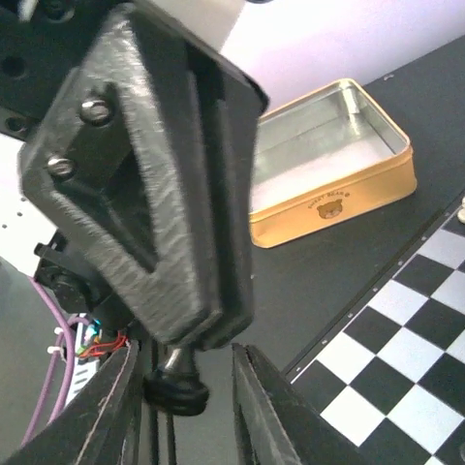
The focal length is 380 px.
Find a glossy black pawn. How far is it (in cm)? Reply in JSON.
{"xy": [174, 389], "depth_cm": 8.1}
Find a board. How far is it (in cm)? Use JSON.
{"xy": [396, 377], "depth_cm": 26.9}
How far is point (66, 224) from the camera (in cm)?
10.6
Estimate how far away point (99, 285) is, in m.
0.374
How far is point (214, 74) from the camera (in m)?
0.111
